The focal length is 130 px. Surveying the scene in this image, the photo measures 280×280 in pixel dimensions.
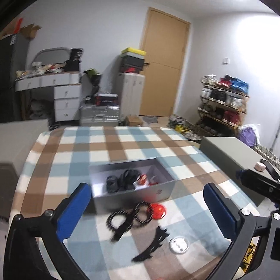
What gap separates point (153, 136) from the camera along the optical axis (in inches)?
24.73

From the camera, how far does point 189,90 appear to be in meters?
2.229

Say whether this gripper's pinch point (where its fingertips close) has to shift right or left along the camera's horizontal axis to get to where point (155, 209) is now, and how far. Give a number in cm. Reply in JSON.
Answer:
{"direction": "right", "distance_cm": 2.5}

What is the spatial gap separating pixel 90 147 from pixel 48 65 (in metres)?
1.646

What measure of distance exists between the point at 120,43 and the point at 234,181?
223.6cm

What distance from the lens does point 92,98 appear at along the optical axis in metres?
1.471

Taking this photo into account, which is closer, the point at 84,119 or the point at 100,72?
the point at 84,119

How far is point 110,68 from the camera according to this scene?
6.101 ft

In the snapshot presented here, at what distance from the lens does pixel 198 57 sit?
6.194 feet

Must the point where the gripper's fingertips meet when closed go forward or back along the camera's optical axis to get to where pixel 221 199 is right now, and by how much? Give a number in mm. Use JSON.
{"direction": "back", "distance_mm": 55}

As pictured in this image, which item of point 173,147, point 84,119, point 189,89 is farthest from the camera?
point 189,89

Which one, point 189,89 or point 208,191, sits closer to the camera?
point 208,191

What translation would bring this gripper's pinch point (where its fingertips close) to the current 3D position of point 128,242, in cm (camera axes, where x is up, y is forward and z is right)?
(-14.7, 6.2, -3.1)

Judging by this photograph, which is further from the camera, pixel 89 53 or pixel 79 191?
pixel 89 53

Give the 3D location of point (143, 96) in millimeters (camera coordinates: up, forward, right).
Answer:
(780, 2280, 50)

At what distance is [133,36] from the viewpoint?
1.675 metres

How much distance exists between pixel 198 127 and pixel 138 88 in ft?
3.246

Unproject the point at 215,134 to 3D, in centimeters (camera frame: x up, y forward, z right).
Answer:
(8.2, 146.7, 94.2)

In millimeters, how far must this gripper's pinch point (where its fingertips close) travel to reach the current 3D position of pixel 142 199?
155

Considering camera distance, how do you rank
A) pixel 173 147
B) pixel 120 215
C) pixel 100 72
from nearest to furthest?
pixel 120 215, pixel 173 147, pixel 100 72

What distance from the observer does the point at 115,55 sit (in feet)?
5.806

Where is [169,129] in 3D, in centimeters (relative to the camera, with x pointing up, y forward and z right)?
(6.0, 75.2, 17.1)

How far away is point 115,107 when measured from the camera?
1.489 metres

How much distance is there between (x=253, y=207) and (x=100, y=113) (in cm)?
152.7

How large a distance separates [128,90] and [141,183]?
150.7 cm

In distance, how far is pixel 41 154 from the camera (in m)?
0.372

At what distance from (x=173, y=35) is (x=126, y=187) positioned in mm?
2645
